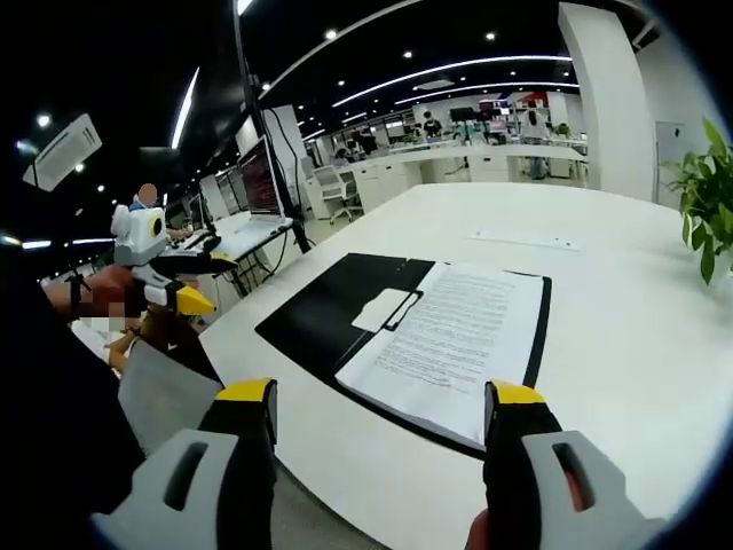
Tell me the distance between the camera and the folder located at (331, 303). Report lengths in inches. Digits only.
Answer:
18.5
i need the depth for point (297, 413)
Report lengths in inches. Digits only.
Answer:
10.7
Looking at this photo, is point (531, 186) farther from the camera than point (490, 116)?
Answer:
no
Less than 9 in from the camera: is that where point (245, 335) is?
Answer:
no
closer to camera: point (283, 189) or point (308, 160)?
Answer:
point (283, 189)
